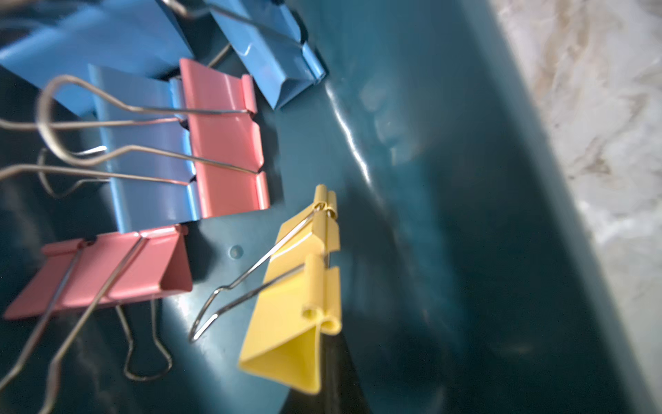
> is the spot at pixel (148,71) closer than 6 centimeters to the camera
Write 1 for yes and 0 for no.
0
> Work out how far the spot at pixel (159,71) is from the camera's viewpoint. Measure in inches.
3.6 inches
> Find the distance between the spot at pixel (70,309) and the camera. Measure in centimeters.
7.8 centimeters
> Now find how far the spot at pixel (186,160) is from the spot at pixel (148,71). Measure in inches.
1.4 inches
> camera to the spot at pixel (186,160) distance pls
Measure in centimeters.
8.6 centimeters
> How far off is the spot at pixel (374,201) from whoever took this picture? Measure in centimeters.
10.4 centimeters
